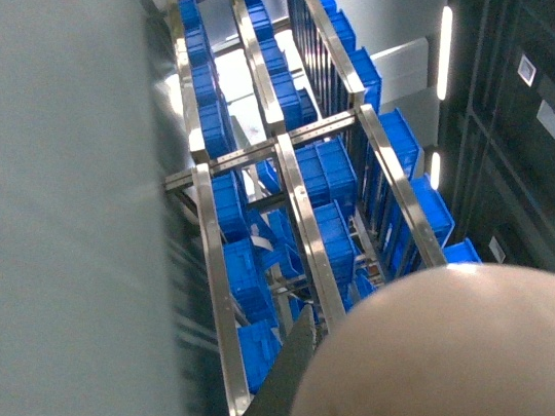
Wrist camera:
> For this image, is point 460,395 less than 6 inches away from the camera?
yes
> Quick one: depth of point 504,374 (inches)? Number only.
2.5
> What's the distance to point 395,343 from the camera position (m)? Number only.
0.075
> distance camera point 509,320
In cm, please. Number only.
7.0
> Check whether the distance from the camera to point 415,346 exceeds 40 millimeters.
yes
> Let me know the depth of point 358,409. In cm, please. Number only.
7.1
